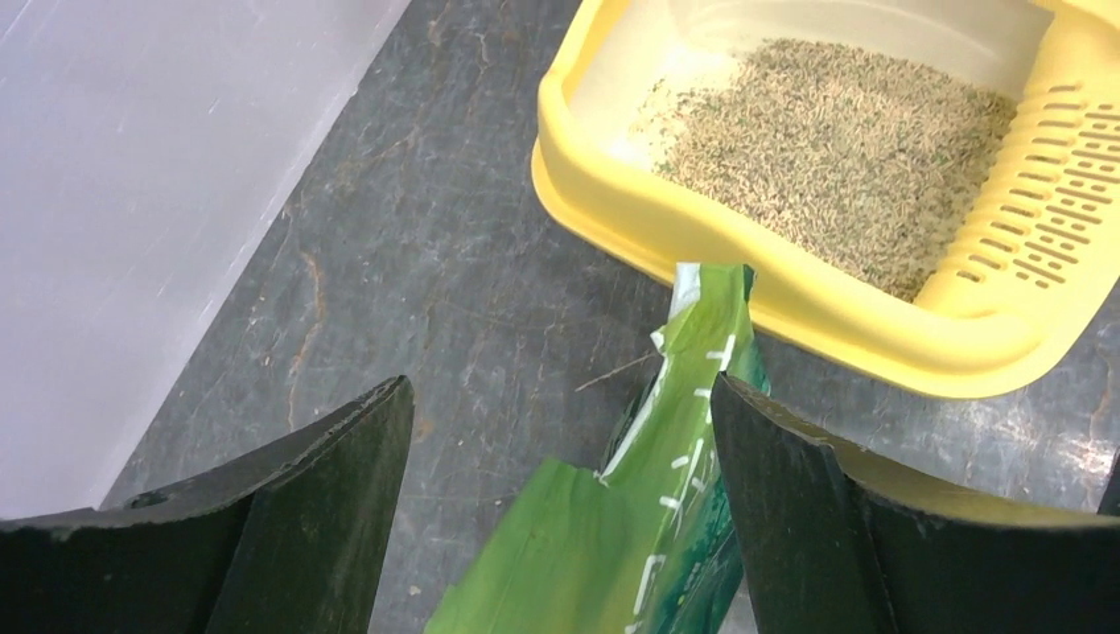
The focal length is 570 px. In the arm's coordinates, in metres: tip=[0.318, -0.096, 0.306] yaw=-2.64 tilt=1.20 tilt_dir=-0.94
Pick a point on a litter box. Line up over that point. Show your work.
Litter box: pixel (962, 344)
Where the gripper would land: (636, 430)
Gap right in the picture ≈ 0.159 m
Gap up in the picture ≈ 0.049 m
Picture right, in the arm's axes = (cos(yaw), sin(yaw)) = (cos(-2.64), sin(-2.64)) = (-0.877, -0.481)
Picture up, in the arm's axes = (-sin(yaw), cos(yaw)) = (0.481, -0.877)
Move = gap right × picture right + gap up × picture up = 0.159 × (-0.877, -0.481) + 0.049 × (0.481, -0.877) = (-0.116, -0.119) m
Goal = tip + move = (0.318, -0.096) + (-0.116, -0.119) = (0.202, -0.215) m
Distance to move = √((-0.116)² + (-0.119)²) = 0.166 m
Lined up before moving (within 0.02 m)? 0.166 ≥ 0.02, so no
